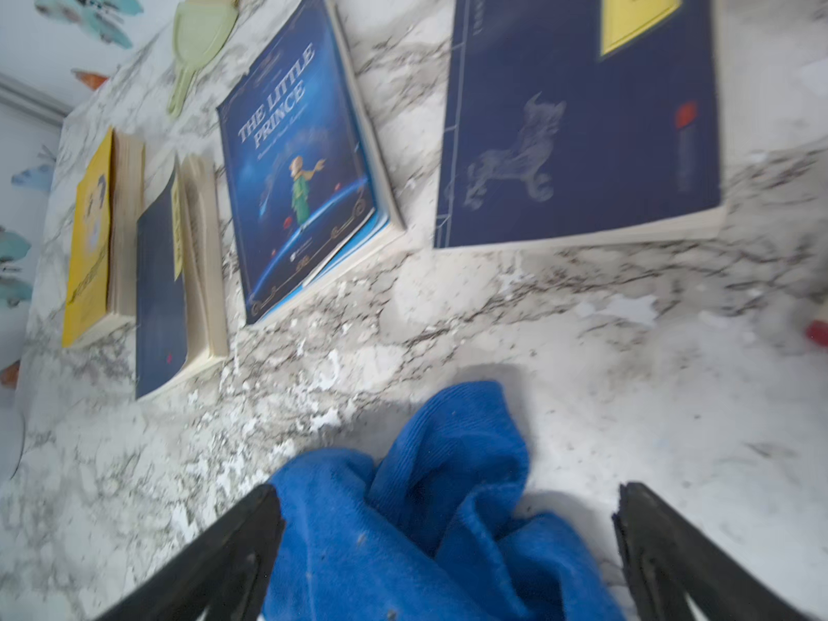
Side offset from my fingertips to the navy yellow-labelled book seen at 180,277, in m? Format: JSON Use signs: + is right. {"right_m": -0.225}
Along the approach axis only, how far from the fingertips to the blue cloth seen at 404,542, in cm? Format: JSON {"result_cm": 2.4}
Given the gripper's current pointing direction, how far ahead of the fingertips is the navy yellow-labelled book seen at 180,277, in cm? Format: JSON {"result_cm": 21.3}
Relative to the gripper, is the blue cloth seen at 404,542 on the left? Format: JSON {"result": true}
